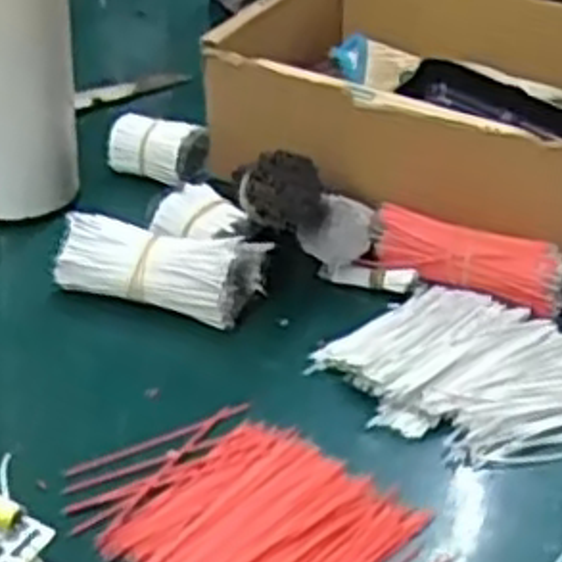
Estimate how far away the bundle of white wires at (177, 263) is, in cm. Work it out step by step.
Edges: (56, 254), (263, 289)
Actual size ≈ 10.1 cm
Size in pixels = √((263 − 56)² + (289 − 254)²) = 210 px
Focal length ≈ 1100 px
Depth = focal length × actual size / size in pixels = 1100 × 10.1 / 210 = 52.9 cm
